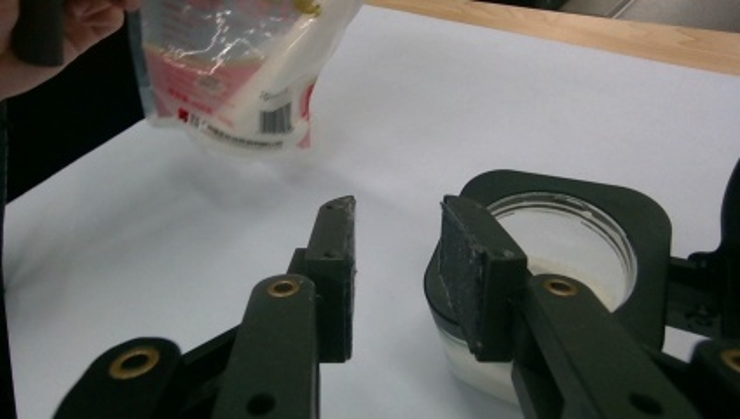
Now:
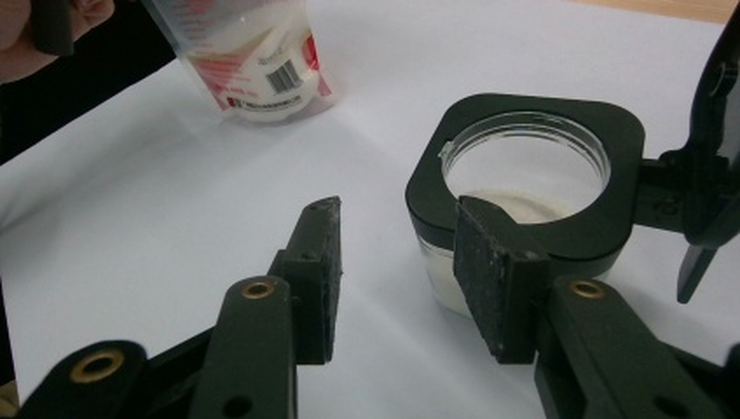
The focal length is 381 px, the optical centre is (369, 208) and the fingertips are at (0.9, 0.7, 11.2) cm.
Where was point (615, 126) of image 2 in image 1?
[640, 217]
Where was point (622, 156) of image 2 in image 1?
[648, 251]
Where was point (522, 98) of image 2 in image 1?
[544, 178]
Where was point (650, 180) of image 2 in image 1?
[679, 280]
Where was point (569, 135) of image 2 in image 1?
[594, 222]
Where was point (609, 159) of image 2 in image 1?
[636, 255]
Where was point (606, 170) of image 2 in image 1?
[633, 267]
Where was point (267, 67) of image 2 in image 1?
[267, 103]
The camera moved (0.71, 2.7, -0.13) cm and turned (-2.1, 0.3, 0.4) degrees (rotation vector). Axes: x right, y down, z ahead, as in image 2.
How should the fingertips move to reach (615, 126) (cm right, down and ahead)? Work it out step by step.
In image 1: (640, 217)
Lens distortion: small
Without the rotation = (640, 217) rotated by (2.1, -0.3, -0.4) degrees = (637, 201)
Parallax in y = 201 - 126 = 75 px
Pixels from centre = 201 - 208 = -7 px
Depth = (focal length * move down - pixels from centre * move ahead) / parallax = (381 * 2.7 - (-7) * (-0.13)) / 75 = (1028.7 - 0.91) / 75 = 1027.79 / 75 = 13.7 cm
Right of the camera = (x - centre x) * depth / focal length = (615 - 369) * 13.7 / 381 = 8.8 cm
Down from the camera = (y - centre y) * depth / focal length = (126 - 208) * 13.7 / 381 = -2.9 cm
From the fingertips = (right, down, depth) - fingertips = (8.8, -2.9, 13.7) - (0.9, 0.7, 11.2) = (7.9, -3.6, 2.5) cm
Is that point where the fingertips would close? no
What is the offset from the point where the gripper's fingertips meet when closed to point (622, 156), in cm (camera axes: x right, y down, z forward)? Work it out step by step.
In image 1: (648, 251)
Lens distortion: small
Without the rotation = (648, 251) rotated by (2.1, -0.3, -0.4) degrees = (644, 235)
Parallax in y = 235 - 156 = 79 px
Pixels from centre = 235 - 208 = 27 px
Depth = (focal length * move down - pixels from centre * move ahead) / parallax = (381 * 2.7 - 27 * (-0.13)) / 79 = (1028.7 - (-3.51)) / 79 = 1032.21 / 79 = 13.1 cm
Right of the camera = (x - centre x) * depth / focal length = (622 - 369) * 13.1 / 381 = 8.7 cm
Down from the camera = (y - centre y) * depth / focal length = (156 - 208) * 13.1 / 381 = -1.8 cm
From the fingertips = (right, down, depth) - fingertips = (8.7, -1.8, 13.1) - (0.9, 0.7, 11.2) = (7.8, -2.5, 1.9) cm
Is that point where the fingertips would close? no
